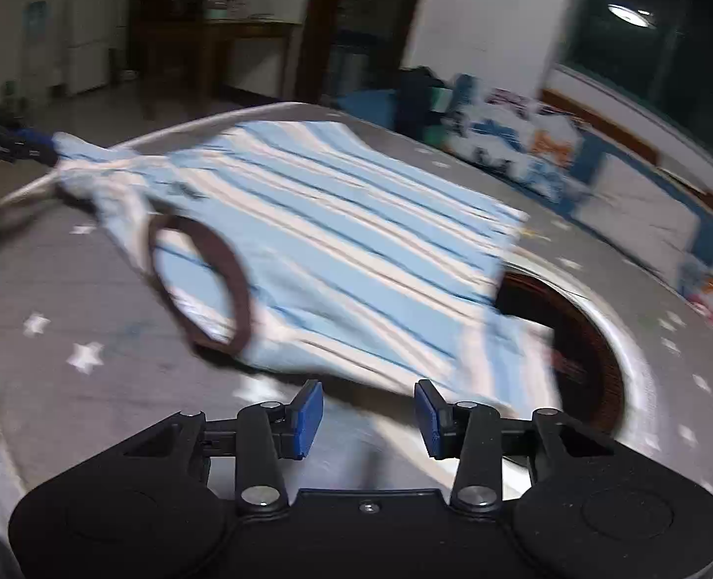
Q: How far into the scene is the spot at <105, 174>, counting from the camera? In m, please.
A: 0.355 m, roughly.
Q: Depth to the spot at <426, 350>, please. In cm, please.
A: I'd estimate 26.1 cm.
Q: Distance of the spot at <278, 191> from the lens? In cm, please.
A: Roughly 38.8 cm.
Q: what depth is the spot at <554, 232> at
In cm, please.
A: 47.8 cm from the camera.
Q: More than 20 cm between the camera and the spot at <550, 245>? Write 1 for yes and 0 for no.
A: 1
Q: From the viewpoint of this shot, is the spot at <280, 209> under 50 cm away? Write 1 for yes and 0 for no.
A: 1
